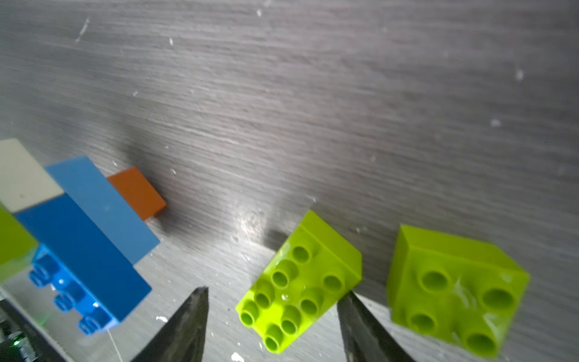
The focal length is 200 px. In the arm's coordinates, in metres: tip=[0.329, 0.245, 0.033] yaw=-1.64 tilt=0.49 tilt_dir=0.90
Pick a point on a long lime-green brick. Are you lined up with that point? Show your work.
Long lime-green brick: at (301, 288)
Spot straight below the gripper: (292, 299)
Offset right in the image ≈ 0.004 m
Offset up in the image ≈ 0.006 m
Image right, in the arm's axes = (cos(yaw), sin(yaw)) = (cos(-1.64), sin(-1.64)) = (-0.069, -0.998)
Image up, in the arm's axes = (-sin(yaw), cos(yaw)) = (0.998, -0.069)
Move = offset right × image right + offset up × image up = 0.004 × (-0.069, -0.998) + 0.006 × (0.998, -0.069) = (0.006, -0.004) m
Goal = tip + move = (0.329, 0.245) + (0.006, -0.004) = (0.335, 0.241) m
Length of the move = √(0.006² + (-0.004)²) = 0.007 m
Lined up (within 0.02 m)? 0.007 < 0.02, so yes
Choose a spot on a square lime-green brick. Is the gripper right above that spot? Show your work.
Square lime-green brick: at (454, 291)
Spot straight below the gripper: (292, 299)
Offset right in the image ≈ 0.058 m
Offset up in the image ≈ 0.021 m
Image right, in the arm's axes = (cos(yaw), sin(yaw)) = (cos(-1.64), sin(-1.64)) = (-0.069, -0.998)
Image up, in the arm's axes = (-sin(yaw), cos(yaw)) = (0.998, -0.069)
Move = offset right × image right + offset up × image up = 0.058 × (-0.069, -0.998) + 0.021 × (0.998, -0.069) = (0.017, -0.059) m
Goal = tip + move = (0.329, 0.245) + (0.017, -0.059) = (0.346, 0.186) m
Length of the move = √(0.017² + (-0.059)²) = 0.061 m
Lined up (within 0.02 m)? 0.061 ≥ 0.02, so no
